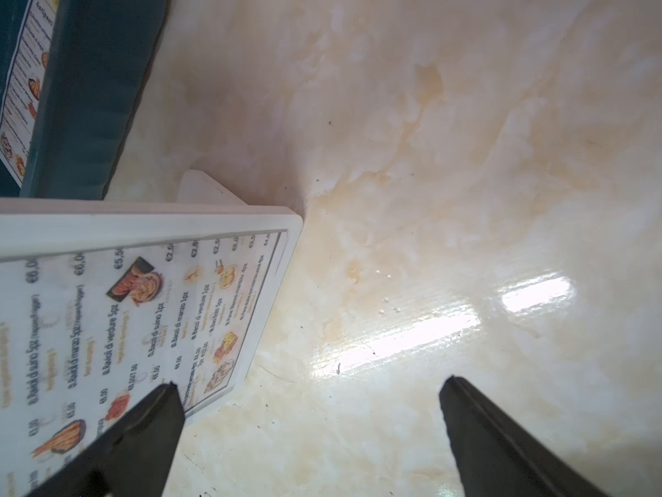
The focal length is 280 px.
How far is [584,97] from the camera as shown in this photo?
14.4 cm

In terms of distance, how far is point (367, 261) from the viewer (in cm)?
19.5

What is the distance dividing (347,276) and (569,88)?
6.00 inches

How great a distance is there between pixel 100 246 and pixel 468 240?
18.5cm

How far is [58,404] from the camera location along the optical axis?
11.5cm

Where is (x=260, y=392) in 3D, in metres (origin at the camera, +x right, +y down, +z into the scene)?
(-0.064, 0.119, 0.248)

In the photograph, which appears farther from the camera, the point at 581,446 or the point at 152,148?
the point at 152,148

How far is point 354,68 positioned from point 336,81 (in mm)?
13

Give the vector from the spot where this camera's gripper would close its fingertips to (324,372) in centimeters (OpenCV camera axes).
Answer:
(0.0, 4.4, 12.7)

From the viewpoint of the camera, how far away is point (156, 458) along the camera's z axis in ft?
0.251

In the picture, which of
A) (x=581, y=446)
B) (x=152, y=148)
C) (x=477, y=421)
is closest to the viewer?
(x=477, y=421)

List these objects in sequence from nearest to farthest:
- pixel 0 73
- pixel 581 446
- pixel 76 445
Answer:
1. pixel 76 445
2. pixel 581 446
3. pixel 0 73

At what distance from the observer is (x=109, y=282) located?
10.9cm

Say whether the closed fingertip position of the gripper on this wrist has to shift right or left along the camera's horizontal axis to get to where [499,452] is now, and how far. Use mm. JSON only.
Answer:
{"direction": "right", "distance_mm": 49}

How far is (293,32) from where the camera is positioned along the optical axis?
175mm

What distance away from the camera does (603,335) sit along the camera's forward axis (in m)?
0.163

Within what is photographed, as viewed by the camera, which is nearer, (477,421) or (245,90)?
(477,421)

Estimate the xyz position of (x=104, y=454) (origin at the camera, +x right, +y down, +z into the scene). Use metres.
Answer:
(-0.052, 0.044, 0.061)

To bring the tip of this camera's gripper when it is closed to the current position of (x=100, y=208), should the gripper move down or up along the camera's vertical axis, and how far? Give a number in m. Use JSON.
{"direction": "up", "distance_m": 0.061}

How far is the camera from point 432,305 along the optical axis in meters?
0.187

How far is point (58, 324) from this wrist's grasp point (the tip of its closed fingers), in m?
0.101

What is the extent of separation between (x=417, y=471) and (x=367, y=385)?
0.221 ft

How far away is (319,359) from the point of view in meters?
0.223

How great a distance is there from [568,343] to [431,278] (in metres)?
0.078

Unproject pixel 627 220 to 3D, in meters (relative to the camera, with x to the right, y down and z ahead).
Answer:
(0.147, -0.013, 0.149)

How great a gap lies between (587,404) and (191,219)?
0.235m

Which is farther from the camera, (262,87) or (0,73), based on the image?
(0,73)
